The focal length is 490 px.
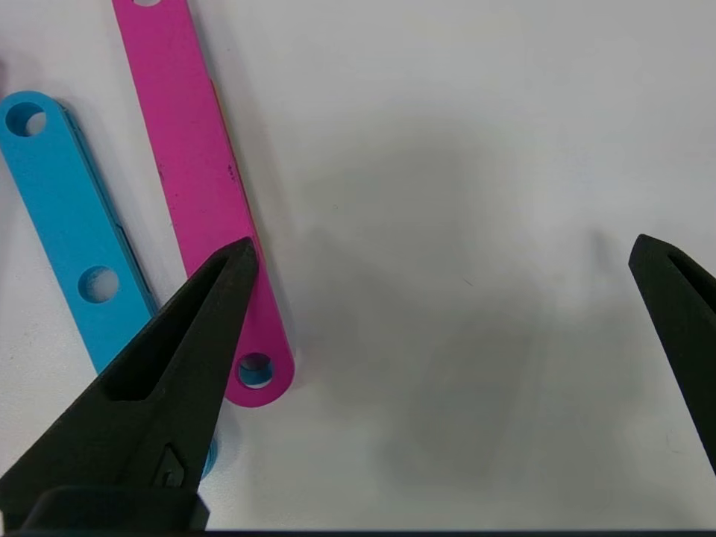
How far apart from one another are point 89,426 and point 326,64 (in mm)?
124

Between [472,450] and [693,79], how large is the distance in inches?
5.81

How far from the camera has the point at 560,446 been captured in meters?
0.14

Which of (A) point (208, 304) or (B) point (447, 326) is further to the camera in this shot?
(B) point (447, 326)

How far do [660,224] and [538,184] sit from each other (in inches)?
1.66

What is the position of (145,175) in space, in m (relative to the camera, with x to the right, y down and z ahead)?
(-0.062, -0.027, 0.149)

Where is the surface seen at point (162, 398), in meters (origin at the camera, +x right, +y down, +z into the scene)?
(-0.031, 0.021, 0.080)

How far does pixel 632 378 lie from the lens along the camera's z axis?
13.9cm

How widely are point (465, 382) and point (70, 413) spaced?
0.319ft

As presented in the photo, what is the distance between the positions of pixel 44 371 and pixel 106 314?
0.99 inches

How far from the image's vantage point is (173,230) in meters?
0.15

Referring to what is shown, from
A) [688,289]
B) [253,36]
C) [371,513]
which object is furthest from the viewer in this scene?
[253,36]

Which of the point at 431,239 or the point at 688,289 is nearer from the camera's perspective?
the point at 688,289

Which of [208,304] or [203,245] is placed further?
[203,245]

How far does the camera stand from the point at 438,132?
0.504 ft

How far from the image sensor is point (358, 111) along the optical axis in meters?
0.15

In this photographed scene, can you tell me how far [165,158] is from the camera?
139mm

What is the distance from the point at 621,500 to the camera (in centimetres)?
13.3

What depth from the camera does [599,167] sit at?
0.498 ft

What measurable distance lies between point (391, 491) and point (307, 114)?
0.11m

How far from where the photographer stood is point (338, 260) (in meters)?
0.14

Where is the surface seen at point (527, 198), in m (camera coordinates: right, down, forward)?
(0.054, -0.022, 0.150)

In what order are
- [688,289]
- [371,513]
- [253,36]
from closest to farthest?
[688,289] < [371,513] < [253,36]
